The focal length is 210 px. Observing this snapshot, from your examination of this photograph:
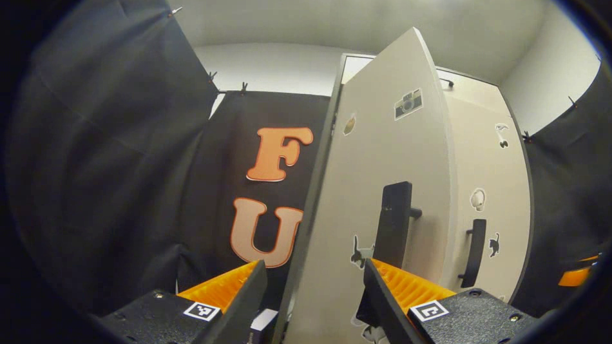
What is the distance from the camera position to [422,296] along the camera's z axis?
0.078m

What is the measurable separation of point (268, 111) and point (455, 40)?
2090 mm

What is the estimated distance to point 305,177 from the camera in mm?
900

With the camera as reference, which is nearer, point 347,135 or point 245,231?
point 347,135

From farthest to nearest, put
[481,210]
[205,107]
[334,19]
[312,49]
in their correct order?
[312,49], [334,19], [205,107], [481,210]

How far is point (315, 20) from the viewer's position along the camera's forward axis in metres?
1.581

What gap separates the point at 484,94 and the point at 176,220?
125.3cm

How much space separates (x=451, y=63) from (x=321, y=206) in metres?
2.466

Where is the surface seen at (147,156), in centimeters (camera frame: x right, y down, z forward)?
(-59.2, -5.4, 59.5)

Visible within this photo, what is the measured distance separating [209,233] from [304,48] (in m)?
2.134

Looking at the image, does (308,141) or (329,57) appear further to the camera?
(329,57)

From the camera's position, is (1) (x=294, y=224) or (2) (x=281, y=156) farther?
(2) (x=281, y=156)

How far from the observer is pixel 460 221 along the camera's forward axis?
0.956 feet

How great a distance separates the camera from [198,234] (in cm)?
80.1

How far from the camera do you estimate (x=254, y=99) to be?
1.173 metres

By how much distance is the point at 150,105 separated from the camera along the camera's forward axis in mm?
573

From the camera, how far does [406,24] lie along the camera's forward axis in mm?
1341

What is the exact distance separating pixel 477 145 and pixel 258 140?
92.5 centimetres

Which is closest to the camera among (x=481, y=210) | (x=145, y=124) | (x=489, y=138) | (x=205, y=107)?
(x=481, y=210)

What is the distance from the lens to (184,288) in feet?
2.122

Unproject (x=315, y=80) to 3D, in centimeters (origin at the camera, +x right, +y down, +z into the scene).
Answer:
(7.0, -87.2, 158.0)

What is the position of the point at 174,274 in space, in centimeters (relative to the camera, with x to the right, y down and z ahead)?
(-57.2, 50.6, 64.2)

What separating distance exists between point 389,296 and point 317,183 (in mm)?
303
